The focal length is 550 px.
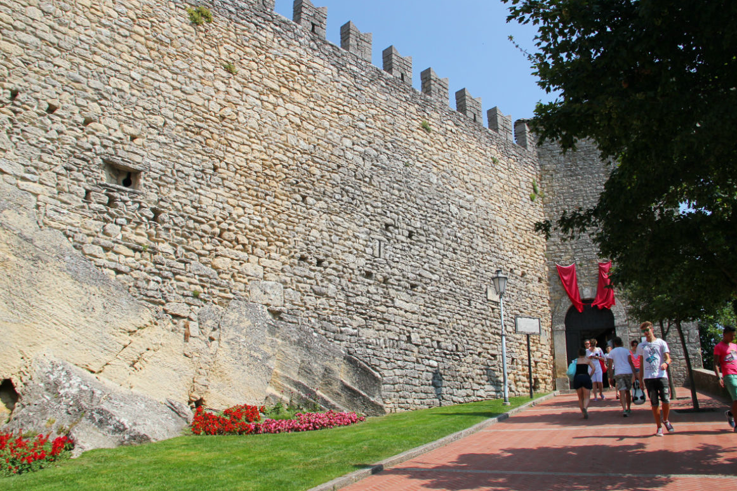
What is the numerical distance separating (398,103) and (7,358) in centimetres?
1076

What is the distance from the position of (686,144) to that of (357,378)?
748 centimetres

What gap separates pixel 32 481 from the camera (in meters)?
5.13

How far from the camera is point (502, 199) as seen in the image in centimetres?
1748

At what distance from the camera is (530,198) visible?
18.7 metres

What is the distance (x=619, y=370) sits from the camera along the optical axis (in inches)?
369

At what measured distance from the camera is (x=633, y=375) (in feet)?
30.6

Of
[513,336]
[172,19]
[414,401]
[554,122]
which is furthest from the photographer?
[513,336]

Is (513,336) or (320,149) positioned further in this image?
(513,336)

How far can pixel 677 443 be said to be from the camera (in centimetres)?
634

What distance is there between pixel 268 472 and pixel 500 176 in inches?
553

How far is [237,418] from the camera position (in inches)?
330

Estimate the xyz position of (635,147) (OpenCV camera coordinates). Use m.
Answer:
(2.89, -1.06, 5.93)

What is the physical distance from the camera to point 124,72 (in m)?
9.51

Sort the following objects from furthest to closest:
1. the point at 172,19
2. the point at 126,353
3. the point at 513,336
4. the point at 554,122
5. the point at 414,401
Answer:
1. the point at 513,336
2. the point at 414,401
3. the point at 172,19
4. the point at 126,353
5. the point at 554,122

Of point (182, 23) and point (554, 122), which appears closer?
point (554, 122)

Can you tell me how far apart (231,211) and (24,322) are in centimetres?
398

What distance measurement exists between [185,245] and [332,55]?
20.6ft

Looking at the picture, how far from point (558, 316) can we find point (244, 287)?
11.8 m

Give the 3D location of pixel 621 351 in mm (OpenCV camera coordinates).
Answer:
(4346, 1817, 9498)

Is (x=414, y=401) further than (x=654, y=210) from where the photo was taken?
Yes

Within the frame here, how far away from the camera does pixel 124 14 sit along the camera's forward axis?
9768 mm

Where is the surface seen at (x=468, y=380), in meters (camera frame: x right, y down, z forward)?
(2.55, 3.45, 14.14)
